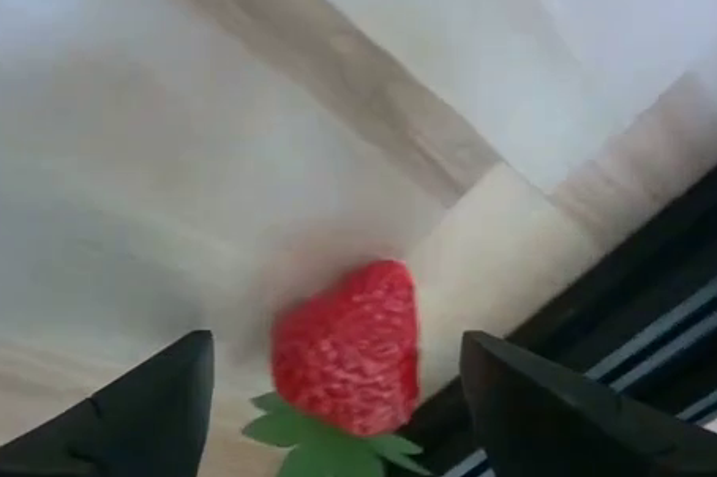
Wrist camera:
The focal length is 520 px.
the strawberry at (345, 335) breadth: 2.8 cm
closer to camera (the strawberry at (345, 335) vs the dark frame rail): the strawberry
